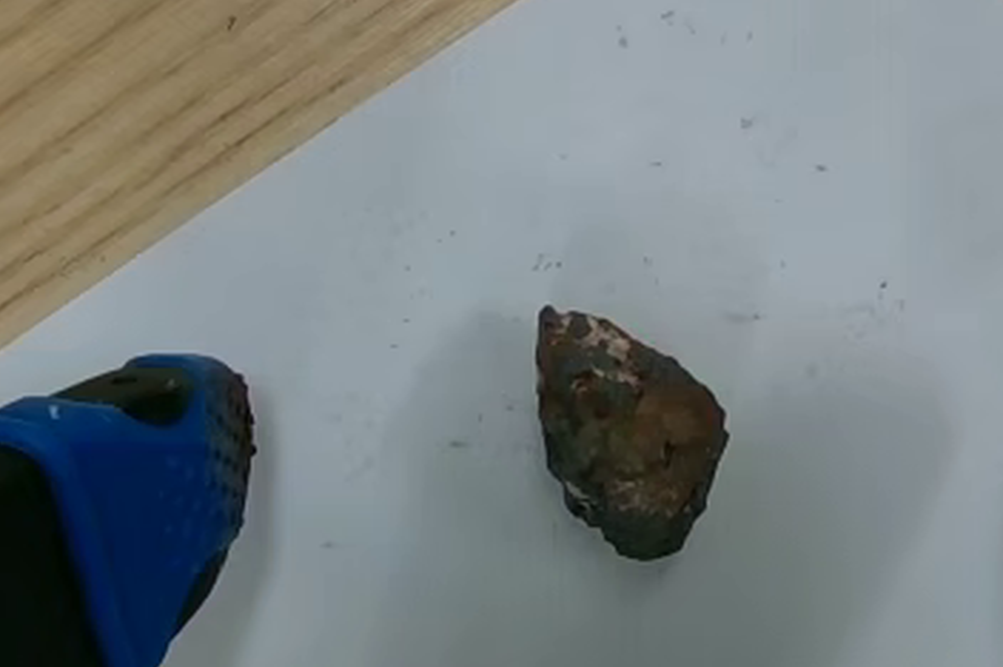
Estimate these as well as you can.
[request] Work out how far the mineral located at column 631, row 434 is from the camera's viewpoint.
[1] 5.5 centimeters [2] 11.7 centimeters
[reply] 2
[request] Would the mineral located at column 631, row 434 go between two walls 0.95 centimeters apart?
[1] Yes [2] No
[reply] 2
